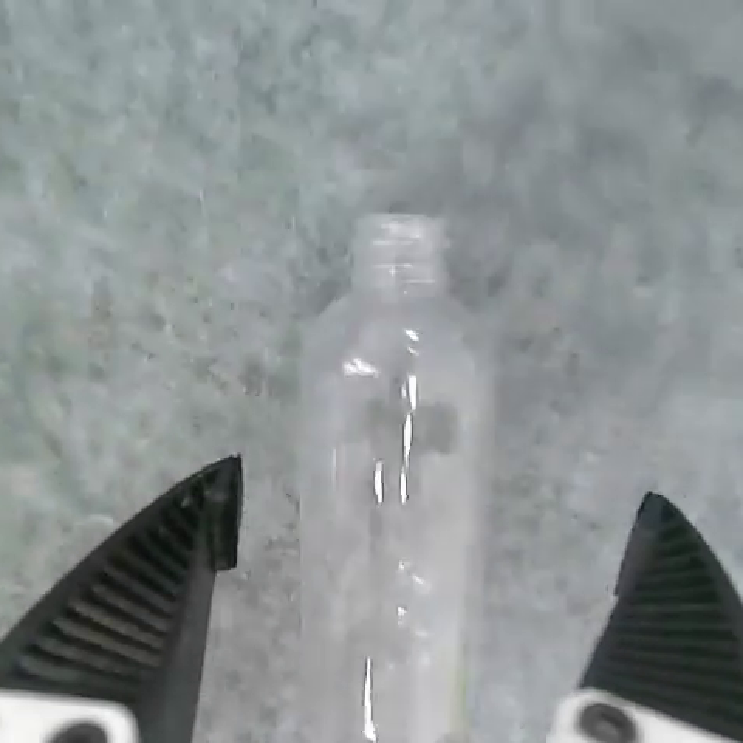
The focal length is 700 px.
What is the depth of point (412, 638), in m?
0.197
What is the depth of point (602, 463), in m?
0.189
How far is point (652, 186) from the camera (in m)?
0.173
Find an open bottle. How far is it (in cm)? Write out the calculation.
Position in the image: (397, 449)
Endpoints: (298, 475), (488, 483)
Span in the image = sqrt((488 - 298)^2 + (483 - 475)^2) = 190 px
Actual span: about 5.1 cm
Depth = focal length * actual span / span in the image = 700 * 5.1 / 190 = 18.8 cm
